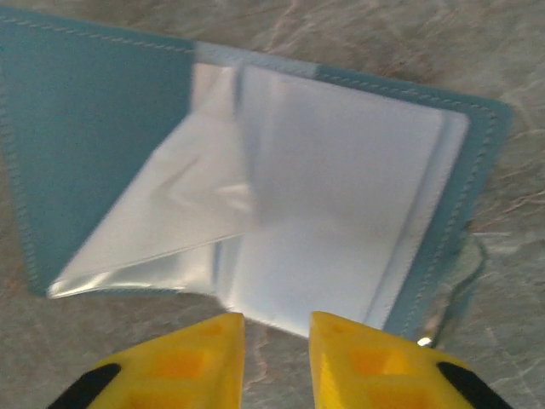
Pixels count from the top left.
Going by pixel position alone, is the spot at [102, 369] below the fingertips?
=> yes
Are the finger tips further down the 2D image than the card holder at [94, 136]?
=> yes
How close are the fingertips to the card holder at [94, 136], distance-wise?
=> 10.0 centimetres
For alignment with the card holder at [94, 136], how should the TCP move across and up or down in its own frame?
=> left 7.1 centimetres, up 3.9 centimetres
